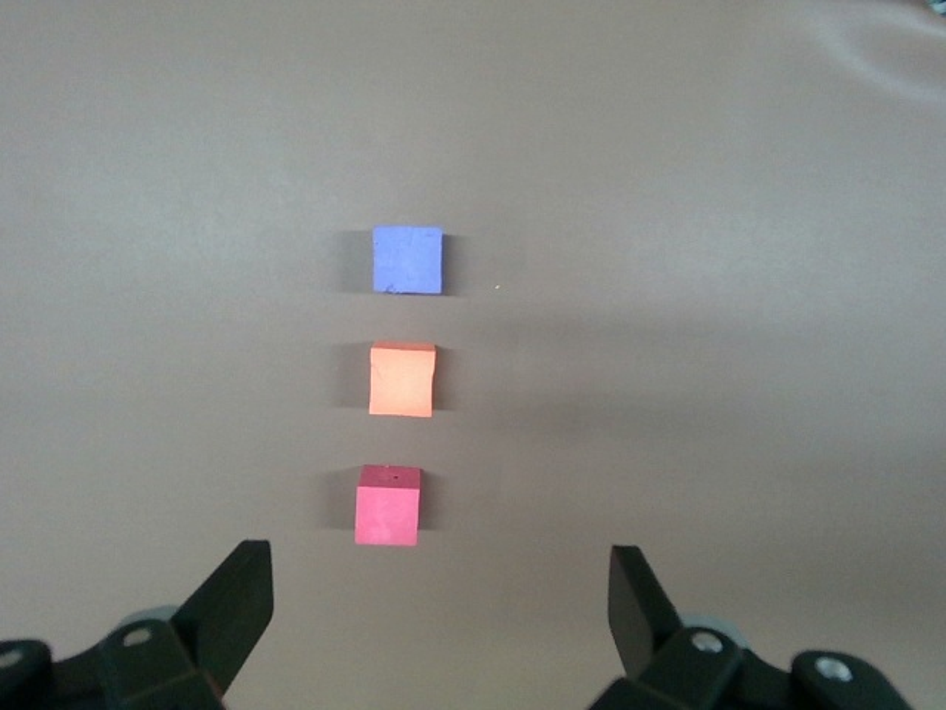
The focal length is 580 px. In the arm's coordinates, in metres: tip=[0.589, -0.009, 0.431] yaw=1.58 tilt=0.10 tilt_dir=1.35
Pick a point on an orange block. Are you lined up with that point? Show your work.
Orange block: pixel (402, 366)
Going straight down, the gripper lands at: (426, 384)
Gap right in the picture ≈ -0.021 m
Gap up in the picture ≈ 0.018 m
Picture right, in the arm's axes = (cos(yaw), sin(yaw)) = (cos(1.58), sin(1.58)) = (-0.009, 1.000)
Picture up, in the arm's axes = (-sin(yaw), cos(yaw)) = (-1.000, -0.009)
Move = gap right · picture right + gap up · picture up = -0.021 · (-0.009, 1.000) + 0.018 · (-1.000, -0.009) = (-0.018, -0.021) m
Goal = tip + move = (0.589, -0.009) + (-0.018, -0.021) = (0.571, -0.030) m
Length of the move = √((-0.018)² + (-0.021)²) = 0.028 m
Lined up (within 0.02 m)? 0.028 ≥ 0.02, so no
